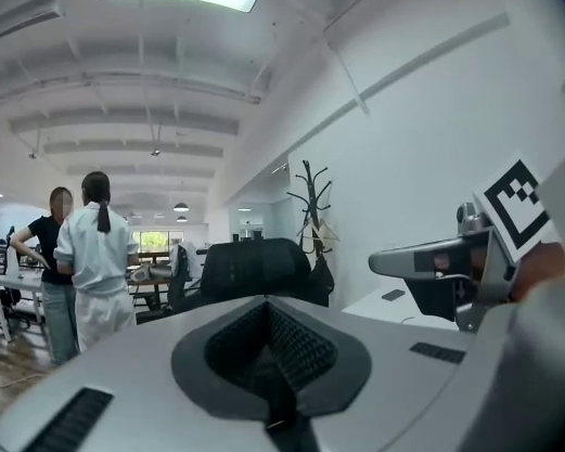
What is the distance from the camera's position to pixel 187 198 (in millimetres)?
4975

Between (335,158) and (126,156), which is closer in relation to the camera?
(335,158)

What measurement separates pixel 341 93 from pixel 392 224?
1.129m

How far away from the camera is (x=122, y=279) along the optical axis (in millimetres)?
643

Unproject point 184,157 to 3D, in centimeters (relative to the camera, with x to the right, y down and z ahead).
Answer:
(-274.1, -192.9, 391.8)

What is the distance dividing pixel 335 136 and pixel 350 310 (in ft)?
4.353

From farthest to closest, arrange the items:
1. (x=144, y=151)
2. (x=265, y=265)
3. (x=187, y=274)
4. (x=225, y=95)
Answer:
(x=144, y=151)
(x=225, y=95)
(x=187, y=274)
(x=265, y=265)

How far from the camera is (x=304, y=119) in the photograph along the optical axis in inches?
60.03

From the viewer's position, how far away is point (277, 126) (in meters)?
1.939

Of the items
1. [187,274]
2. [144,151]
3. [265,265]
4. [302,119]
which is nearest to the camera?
[265,265]

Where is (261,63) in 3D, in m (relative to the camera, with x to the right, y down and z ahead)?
(-0.228, -2.236, 1.644)

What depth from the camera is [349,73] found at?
3.307 feet

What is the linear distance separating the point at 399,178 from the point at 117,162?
617.6 centimetres

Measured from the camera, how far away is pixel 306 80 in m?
1.422

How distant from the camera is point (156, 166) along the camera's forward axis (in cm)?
395.3

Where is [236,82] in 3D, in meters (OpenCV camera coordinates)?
(-0.607, -2.044, 1.794)

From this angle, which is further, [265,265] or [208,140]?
[208,140]

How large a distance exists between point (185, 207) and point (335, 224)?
4.790 meters

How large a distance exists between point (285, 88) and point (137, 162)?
4.637 metres

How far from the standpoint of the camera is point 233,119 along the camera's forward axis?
117.71 inches

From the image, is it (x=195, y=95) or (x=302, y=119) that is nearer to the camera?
(x=302, y=119)

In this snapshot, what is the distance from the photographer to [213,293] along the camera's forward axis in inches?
17.30

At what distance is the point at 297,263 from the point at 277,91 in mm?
2410
